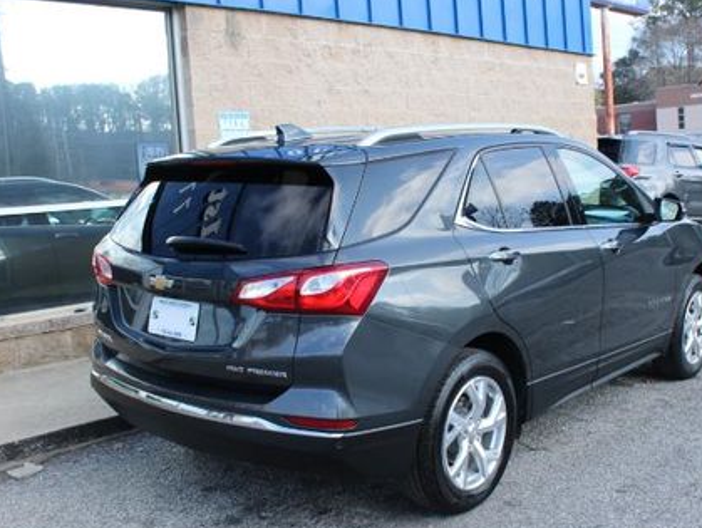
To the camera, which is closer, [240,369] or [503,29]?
[240,369]

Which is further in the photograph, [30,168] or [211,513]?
[30,168]

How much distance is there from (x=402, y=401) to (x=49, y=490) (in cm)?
215

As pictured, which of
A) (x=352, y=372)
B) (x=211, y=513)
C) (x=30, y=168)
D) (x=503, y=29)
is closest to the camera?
(x=352, y=372)

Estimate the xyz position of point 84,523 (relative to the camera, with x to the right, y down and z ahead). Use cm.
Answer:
(-125, 122, 402)

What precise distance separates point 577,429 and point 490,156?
179 centimetres

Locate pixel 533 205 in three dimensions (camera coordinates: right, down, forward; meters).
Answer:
(0.96, -0.31, 4.46)

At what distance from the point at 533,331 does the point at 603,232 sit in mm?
1041

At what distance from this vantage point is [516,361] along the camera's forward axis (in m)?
4.14

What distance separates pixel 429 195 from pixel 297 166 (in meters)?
0.64

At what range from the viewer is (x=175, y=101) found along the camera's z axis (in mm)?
8052

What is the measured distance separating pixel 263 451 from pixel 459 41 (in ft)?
27.7

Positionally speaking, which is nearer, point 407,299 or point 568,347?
point 407,299

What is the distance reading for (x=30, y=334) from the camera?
21.8 ft

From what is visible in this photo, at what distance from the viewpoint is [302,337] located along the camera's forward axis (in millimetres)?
3316

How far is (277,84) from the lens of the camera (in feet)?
28.4

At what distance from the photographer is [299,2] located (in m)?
8.73

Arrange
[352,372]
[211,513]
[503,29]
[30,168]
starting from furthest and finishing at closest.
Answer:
[503,29]
[30,168]
[211,513]
[352,372]

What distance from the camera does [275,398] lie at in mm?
3360

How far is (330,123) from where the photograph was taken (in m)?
9.36

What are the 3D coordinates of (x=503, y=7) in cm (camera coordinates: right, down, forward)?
(204, -343, 1147)

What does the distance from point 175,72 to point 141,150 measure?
80 centimetres

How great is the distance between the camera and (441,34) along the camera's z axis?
10.5 metres
